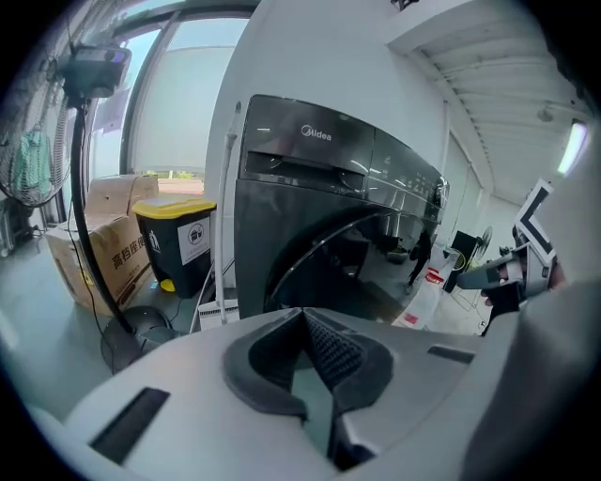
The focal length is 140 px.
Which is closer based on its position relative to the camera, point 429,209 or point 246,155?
point 246,155

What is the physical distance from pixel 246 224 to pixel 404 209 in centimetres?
31.4

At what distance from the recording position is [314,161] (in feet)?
0.635

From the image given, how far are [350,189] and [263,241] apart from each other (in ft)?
0.553

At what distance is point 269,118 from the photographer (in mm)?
162

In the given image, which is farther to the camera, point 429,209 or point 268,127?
point 429,209

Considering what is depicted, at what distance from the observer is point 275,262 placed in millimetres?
249

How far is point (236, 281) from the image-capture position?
253 mm

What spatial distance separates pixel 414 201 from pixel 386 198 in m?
0.095

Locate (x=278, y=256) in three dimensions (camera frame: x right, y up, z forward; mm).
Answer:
(-39, -27, 244)

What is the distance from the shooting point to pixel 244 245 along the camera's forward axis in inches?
8.89

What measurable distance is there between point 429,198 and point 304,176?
1.079ft

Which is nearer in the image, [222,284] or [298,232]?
[298,232]

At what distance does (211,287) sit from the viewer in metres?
0.726

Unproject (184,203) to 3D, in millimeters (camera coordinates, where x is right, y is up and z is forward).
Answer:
(-591, 189, 592)

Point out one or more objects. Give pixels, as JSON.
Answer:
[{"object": "door", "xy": [329, 263]}]

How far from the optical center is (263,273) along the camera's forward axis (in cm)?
25.4

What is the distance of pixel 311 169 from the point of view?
0.679ft
